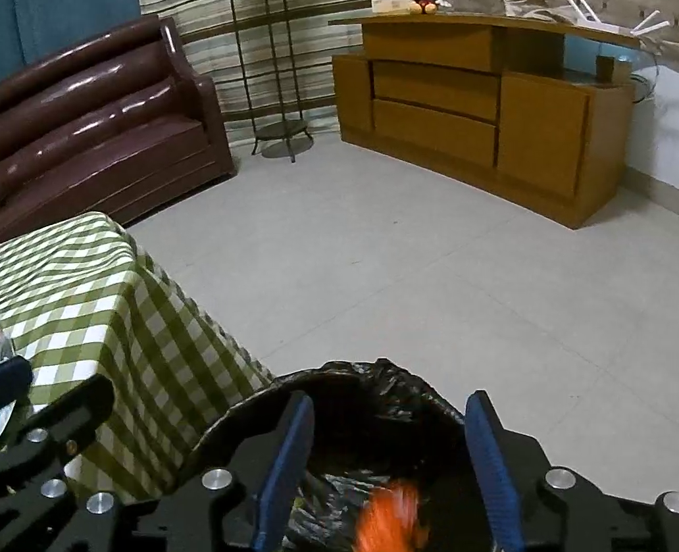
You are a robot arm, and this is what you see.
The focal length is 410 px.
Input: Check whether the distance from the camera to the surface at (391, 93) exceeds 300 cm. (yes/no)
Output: No.
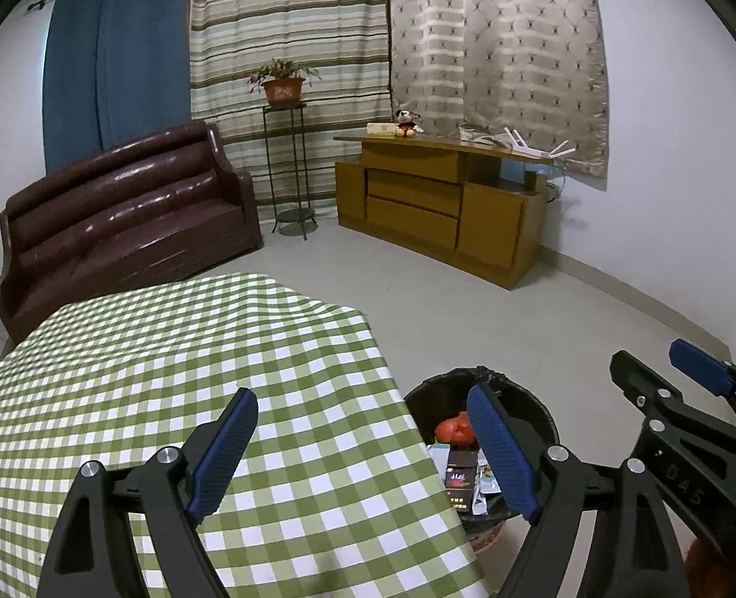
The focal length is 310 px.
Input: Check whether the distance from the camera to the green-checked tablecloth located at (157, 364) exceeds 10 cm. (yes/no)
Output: Yes.
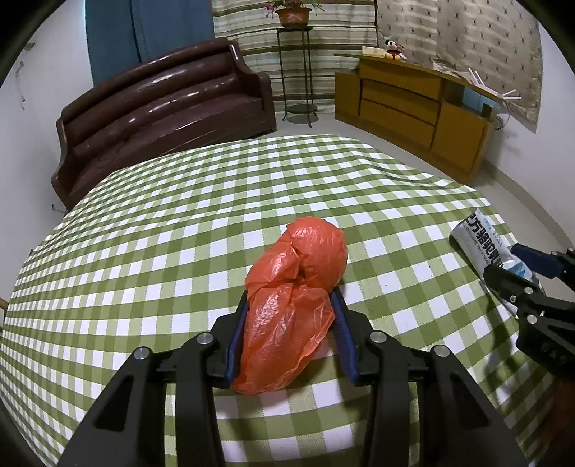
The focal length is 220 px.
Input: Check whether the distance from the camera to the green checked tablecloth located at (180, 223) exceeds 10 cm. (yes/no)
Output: Yes.
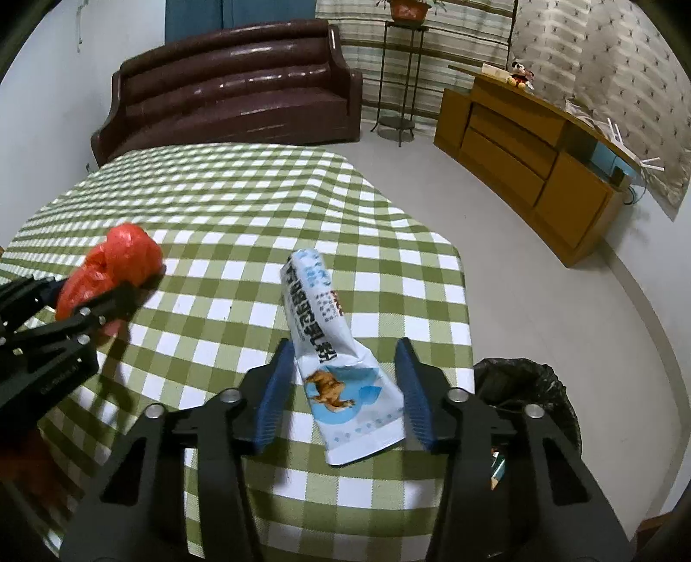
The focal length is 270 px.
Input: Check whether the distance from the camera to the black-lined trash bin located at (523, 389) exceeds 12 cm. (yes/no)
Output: Yes.
